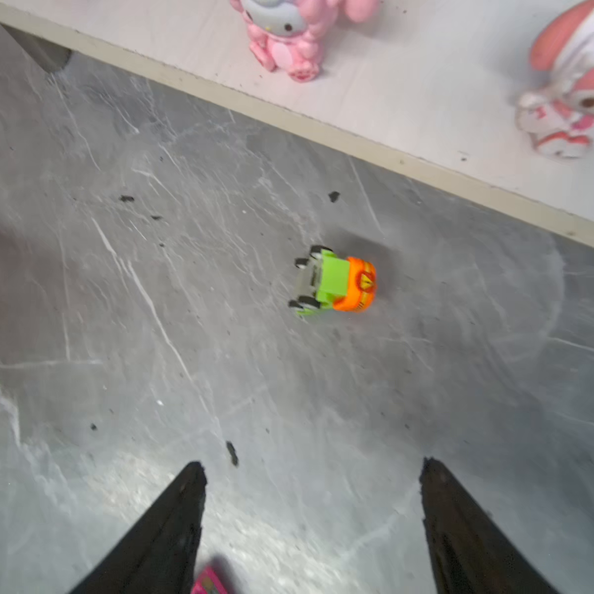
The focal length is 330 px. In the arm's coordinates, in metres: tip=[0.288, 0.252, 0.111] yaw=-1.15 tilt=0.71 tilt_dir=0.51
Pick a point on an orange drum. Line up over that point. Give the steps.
Orange drum: at (362, 279)
Spot straight below the gripper: (324, 424)
Error right in the picture ≈ 0.023 m
Error up in the picture ≈ 0.070 m
Picture right, in the arm's axes = (cos(yaw), sin(yaw)) = (cos(-1.15), sin(-1.15)) = (0.408, -0.913)
Picture up, in the arm's axes = (-sin(yaw), cos(yaw)) = (0.913, 0.408)
Move = error right × picture right + error up × picture up = 0.023 × (0.408, -0.913) + 0.070 × (0.913, 0.408) = (0.073, 0.008) m
Target = tip + move = (0.288, 0.252) + (0.073, 0.008) = (0.361, 0.260) m
Distance to move = √(0.073² + 0.008²) = 0.073 m
Lined up before moving (within 0.02 m)? 0.073 ≥ 0.02, so no
